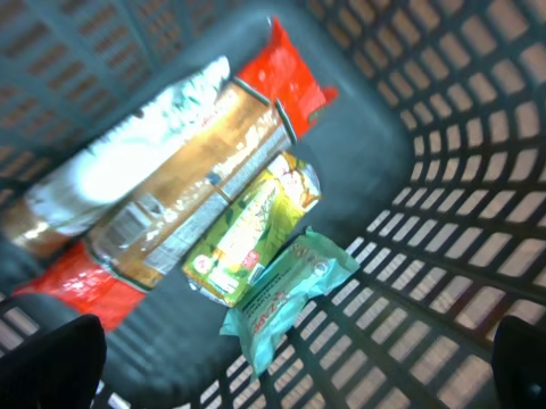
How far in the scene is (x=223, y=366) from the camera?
1.132 feet

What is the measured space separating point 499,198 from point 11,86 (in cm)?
30.2

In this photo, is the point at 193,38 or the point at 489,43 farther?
the point at 193,38

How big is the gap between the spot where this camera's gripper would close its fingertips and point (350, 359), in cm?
15.5

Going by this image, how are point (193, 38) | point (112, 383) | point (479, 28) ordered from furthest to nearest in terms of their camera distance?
point (112, 383) > point (193, 38) > point (479, 28)

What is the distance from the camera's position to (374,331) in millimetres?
233

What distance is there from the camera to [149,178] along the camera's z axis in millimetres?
303

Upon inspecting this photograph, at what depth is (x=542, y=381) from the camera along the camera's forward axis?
6.7 cm

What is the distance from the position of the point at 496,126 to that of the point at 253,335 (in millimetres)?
247

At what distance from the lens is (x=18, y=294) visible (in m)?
0.319

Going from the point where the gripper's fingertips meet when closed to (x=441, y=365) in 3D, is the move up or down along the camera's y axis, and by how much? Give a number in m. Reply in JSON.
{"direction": "down", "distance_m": 0.047}

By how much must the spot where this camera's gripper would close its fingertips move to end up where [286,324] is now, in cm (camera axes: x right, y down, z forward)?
(0.7, 6.2, 20.0)

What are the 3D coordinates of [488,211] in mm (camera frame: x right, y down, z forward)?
(144, 5, 239)

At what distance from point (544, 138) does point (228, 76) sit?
0.253 m

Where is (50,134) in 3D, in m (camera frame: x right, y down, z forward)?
(-0.154, -0.049, 0.264)

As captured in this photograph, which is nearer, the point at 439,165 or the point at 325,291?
the point at 325,291

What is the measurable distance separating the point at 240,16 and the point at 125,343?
315 millimetres

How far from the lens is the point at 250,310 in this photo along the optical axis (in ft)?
1.030

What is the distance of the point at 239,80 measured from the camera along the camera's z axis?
0.328m

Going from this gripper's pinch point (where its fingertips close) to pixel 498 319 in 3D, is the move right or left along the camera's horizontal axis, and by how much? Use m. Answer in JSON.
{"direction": "right", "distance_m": 0.107}

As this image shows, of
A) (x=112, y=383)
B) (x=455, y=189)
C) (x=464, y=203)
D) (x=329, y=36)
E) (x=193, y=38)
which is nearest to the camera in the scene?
(x=464, y=203)

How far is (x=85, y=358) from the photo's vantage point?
0.298ft

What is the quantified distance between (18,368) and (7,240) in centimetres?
28.9

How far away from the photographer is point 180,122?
31.2cm

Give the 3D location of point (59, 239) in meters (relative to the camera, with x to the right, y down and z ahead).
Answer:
(-0.165, 0.027, 0.293)

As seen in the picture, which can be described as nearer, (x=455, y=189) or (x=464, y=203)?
(x=464, y=203)

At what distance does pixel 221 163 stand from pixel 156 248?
0.086 metres
